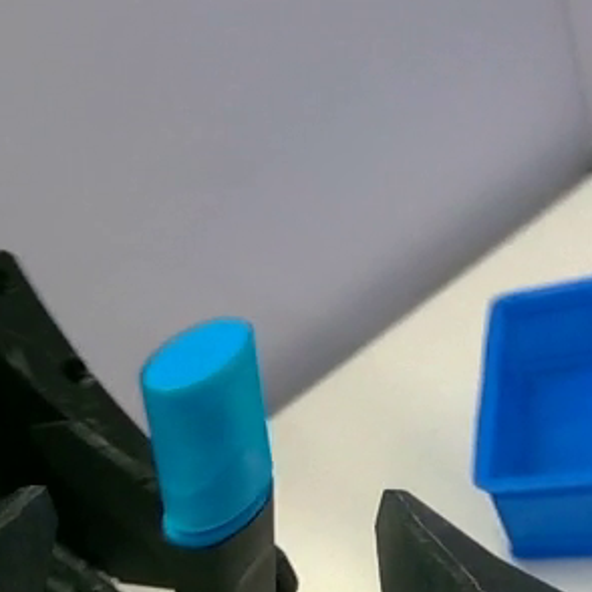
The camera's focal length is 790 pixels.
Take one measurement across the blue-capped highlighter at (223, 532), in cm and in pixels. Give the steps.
Real span ≈ 2.0 cm
Opposite edges: (168, 541), (272, 525)
Apparent span = √((272 - 168)² + (541 - 525)²) = 105 px
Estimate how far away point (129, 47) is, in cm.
62.6
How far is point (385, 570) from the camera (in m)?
0.140
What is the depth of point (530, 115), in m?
0.828
